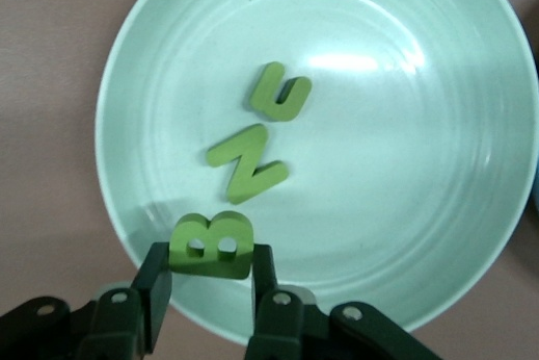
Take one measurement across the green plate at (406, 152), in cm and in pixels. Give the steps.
Physical span ≈ 19.4 cm
Opposite edges: (112, 48), (536, 155)
Apparent span = √((536 - 112)² + (155 - 48)²) = 437 px
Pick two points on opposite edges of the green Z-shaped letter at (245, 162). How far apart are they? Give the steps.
Physical span ≈ 3.0 cm
Opposite edges: (231, 136), (262, 192)
Apparent span = √((262 - 231)² + (192 - 136)²) = 64 px
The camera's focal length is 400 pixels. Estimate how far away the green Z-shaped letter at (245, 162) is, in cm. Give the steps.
Distance from the camera = focal length · physical span / apparent span = 400 · 3.0 / 64 = 18.8 cm
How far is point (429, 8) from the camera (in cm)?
18.7
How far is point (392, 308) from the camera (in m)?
0.194
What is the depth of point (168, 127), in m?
0.187
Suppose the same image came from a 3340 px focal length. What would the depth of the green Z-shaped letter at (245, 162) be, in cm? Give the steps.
Distance from the camera = focal length · physical span / apparent span = 3340 · 3.0 / 64 = 156.6 cm
